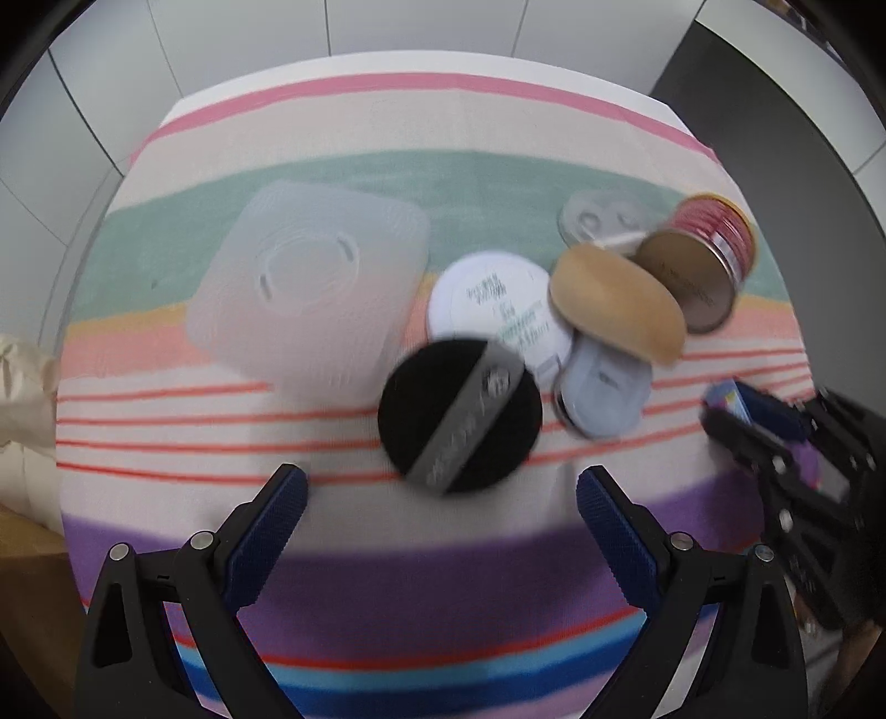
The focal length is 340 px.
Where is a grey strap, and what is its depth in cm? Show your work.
Pixel: (459, 415)
Edge pixels: (426, 489), (512, 349)
Span in the image = √((512 − 426)² + (489 − 349)²) = 164 px
Real span ≈ 5.3 cm
Distance = focal length × real span ÷ span in the image = 340 × 5.3 ÷ 164 = 11.0 cm
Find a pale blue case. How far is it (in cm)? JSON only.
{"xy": [606, 392], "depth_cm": 12.0}
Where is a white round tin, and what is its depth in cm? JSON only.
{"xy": [498, 305], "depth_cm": 12.1}
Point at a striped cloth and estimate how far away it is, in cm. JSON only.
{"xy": [387, 553], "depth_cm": 11.1}
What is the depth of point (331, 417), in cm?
12.1
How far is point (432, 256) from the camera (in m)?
0.142
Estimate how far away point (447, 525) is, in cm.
11.5
